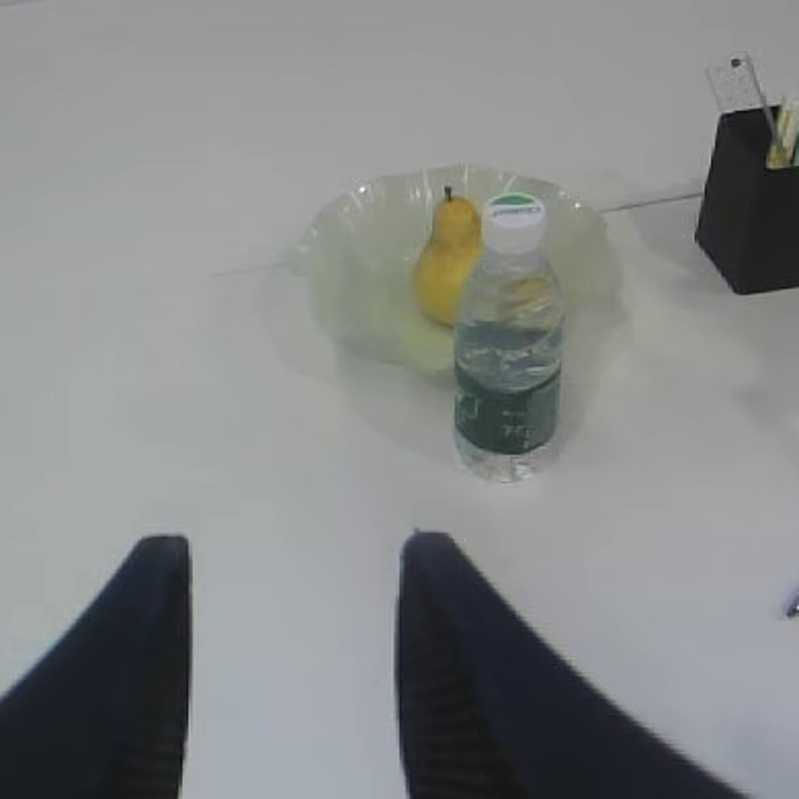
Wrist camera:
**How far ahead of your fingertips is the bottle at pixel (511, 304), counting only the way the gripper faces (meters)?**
~0.396 meters

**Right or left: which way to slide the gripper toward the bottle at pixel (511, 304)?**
right

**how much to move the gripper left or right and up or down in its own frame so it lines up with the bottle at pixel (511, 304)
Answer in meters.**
right by 0.118 meters, down by 0.098 meters

